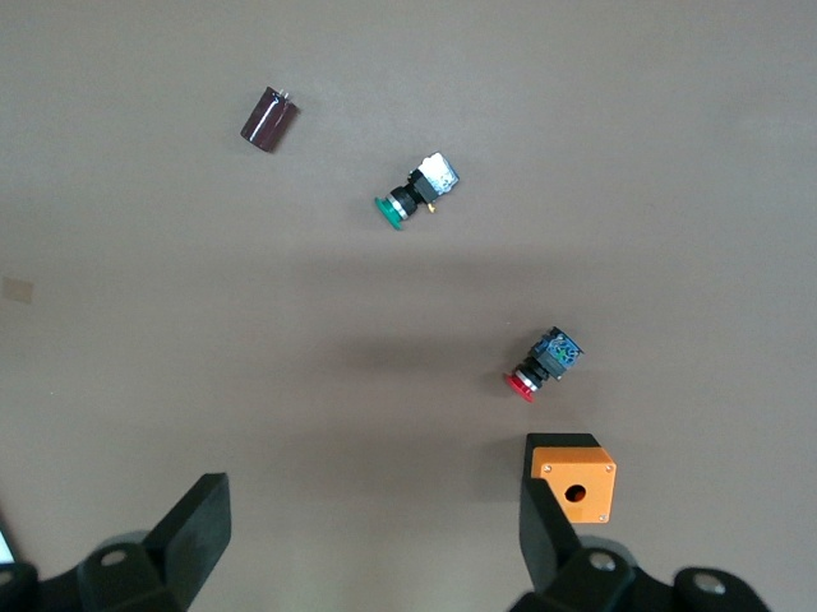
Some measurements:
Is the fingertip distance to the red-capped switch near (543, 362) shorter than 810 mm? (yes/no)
yes
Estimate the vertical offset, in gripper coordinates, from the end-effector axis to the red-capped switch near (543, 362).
down: 36 mm
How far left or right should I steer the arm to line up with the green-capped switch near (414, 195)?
right: 16 mm
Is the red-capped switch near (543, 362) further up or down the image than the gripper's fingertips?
up
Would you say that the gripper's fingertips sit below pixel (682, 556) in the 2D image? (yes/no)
no
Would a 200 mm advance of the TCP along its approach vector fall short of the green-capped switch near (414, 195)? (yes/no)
yes
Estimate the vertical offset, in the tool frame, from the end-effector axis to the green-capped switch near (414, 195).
up: 130 mm
